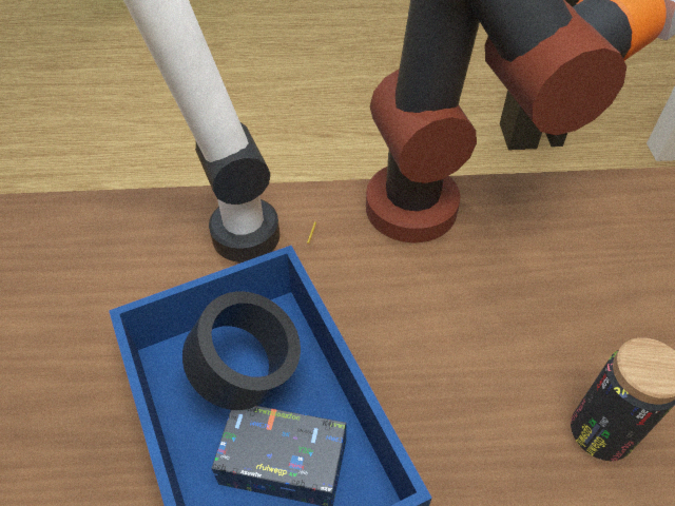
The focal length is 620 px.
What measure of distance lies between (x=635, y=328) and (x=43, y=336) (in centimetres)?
66.5

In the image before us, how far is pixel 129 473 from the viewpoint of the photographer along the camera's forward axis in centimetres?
59.5

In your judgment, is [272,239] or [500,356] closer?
[500,356]

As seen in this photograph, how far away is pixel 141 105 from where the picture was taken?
2.42m

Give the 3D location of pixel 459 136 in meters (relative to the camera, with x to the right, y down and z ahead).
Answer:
(0.131, -0.125, 0.664)

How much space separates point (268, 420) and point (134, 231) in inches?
13.52

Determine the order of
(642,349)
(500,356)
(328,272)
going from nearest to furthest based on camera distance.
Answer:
(642,349) < (500,356) < (328,272)

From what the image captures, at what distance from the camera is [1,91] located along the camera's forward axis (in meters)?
2.49

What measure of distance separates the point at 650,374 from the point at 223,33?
2.60 metres

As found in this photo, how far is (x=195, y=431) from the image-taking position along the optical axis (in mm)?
619

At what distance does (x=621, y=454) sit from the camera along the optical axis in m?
0.58

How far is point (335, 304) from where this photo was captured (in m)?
0.72

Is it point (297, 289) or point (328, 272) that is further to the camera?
point (328, 272)

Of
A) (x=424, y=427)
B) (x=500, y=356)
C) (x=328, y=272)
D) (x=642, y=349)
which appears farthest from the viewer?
(x=328, y=272)

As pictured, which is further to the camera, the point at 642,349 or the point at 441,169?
the point at 441,169

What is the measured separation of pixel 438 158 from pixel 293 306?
23.4 centimetres

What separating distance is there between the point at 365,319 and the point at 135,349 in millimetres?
252

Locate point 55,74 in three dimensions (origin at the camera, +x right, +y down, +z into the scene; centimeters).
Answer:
(-116.9, -74.0, 256.0)

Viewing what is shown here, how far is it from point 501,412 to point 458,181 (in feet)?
1.11

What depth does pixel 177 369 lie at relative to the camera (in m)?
0.66

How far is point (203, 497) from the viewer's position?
578 millimetres

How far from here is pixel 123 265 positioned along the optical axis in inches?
29.86

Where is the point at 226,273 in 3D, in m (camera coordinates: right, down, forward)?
(-0.118, 0.022, 0.654)
